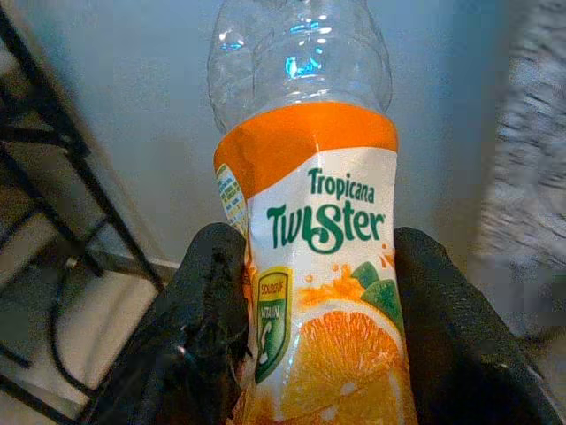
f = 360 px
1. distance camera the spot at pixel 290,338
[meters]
It's about 0.064 meters away.
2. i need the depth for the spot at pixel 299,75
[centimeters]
9.2 centimeters from the camera.
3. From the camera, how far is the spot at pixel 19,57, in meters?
I'd estimate 0.556 meters.
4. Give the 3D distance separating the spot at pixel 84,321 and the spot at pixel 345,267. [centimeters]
That's roughly 96.8 centimeters.
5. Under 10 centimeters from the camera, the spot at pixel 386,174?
Yes
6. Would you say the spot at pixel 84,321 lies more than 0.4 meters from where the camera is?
Yes
